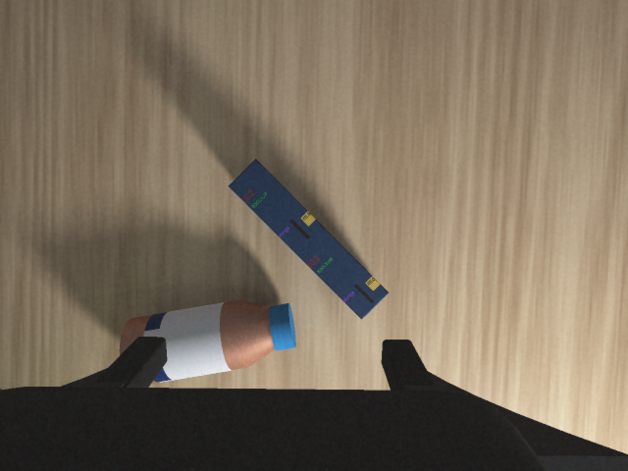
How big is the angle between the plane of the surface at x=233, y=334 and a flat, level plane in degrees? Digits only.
17

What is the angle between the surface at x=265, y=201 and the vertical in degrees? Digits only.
90

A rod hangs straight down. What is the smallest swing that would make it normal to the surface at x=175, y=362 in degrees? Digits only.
14

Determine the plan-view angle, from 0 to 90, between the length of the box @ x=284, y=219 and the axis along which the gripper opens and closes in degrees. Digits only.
44

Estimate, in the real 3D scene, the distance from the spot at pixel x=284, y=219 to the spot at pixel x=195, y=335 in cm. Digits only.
9.2

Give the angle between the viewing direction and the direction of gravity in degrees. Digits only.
3

